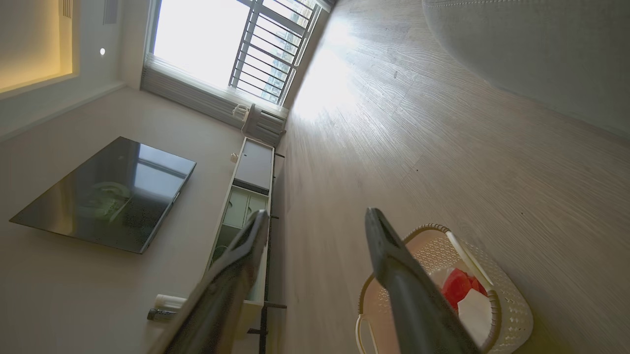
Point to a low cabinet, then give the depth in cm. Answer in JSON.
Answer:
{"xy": [246, 196], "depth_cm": 191.9}

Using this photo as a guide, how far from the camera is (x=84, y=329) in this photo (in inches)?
49.04

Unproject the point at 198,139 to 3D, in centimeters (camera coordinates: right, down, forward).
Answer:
(-144.8, -45.9, 303.5)

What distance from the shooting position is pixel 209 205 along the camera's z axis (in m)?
2.241

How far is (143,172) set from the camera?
2.195m

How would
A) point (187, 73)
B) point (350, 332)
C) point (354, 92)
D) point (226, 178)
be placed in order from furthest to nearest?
point (187, 73)
point (226, 178)
point (354, 92)
point (350, 332)

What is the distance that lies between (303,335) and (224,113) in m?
3.233

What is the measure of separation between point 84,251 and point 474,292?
2.161 meters

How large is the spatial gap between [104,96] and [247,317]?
3515mm

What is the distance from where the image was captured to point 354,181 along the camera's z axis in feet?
3.695

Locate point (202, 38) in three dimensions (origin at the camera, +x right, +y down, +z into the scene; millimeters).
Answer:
(-1661, -2041, 3556)

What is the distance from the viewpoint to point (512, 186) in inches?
19.19

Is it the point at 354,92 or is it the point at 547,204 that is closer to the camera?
the point at 547,204

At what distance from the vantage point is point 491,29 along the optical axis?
0.817 ft

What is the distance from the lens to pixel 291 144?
2.792m

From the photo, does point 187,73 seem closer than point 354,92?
No

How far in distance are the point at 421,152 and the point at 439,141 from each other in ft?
0.229

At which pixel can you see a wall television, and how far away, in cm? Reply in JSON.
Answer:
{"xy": [108, 191], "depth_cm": 190.5}

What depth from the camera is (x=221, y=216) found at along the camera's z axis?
1.656 m
